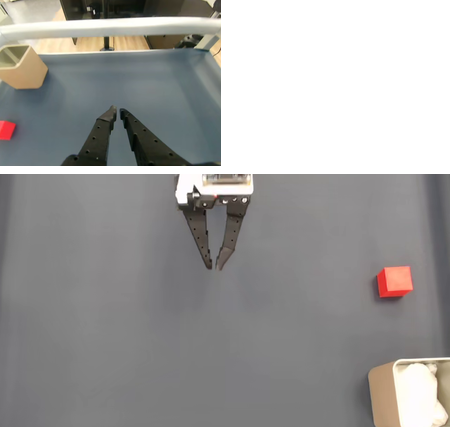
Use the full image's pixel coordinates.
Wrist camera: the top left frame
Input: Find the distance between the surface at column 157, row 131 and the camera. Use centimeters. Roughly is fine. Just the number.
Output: 40
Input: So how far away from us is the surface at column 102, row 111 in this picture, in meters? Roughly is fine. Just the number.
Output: 0.45
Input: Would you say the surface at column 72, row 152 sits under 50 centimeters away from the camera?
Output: yep
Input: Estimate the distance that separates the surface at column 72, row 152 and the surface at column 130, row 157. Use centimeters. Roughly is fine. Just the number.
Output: 16
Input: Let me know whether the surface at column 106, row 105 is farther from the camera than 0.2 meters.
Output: yep
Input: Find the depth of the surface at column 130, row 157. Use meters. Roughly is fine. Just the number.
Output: 0.35
